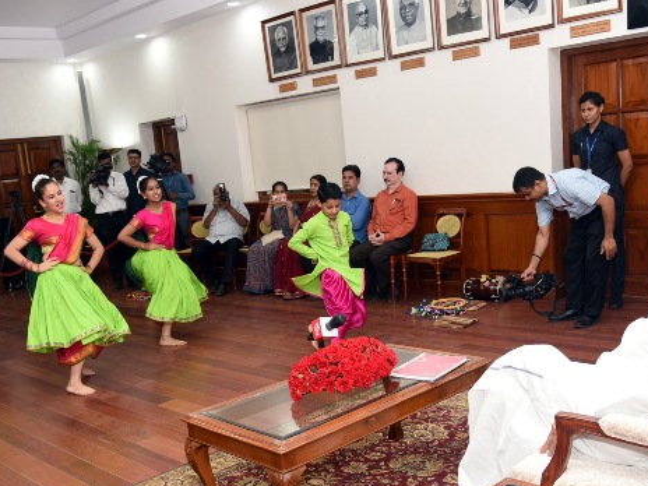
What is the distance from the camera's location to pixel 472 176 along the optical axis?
684cm

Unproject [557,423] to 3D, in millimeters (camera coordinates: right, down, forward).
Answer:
(681, 527, 2140)

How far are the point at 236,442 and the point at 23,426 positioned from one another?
2382mm

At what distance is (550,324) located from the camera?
5635mm

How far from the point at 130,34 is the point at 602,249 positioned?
6.61 m

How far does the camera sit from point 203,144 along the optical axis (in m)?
9.50

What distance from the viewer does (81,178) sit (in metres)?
10.9

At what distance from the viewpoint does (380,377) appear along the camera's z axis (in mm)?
3162

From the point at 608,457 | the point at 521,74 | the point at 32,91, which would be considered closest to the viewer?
the point at 608,457

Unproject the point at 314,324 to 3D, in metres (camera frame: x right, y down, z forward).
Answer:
(-0.06, 0.53, 4.73)

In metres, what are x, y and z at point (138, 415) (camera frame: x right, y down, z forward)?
(-1.14, 1.06, 4.47)

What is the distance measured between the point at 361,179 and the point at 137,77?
167 inches

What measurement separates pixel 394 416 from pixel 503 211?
4.08 meters

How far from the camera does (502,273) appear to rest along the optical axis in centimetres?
683

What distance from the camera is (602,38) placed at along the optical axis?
5822 millimetres

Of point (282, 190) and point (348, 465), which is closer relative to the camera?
point (348, 465)

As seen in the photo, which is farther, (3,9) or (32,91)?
(32,91)

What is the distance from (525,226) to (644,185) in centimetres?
101

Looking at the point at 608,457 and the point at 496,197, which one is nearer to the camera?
the point at 608,457

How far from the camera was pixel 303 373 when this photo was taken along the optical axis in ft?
10.0

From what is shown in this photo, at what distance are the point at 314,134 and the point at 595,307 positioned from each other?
3907 millimetres

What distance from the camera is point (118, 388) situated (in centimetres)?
507

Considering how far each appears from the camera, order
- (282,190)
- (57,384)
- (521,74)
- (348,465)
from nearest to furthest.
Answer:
(348,465)
(57,384)
(521,74)
(282,190)
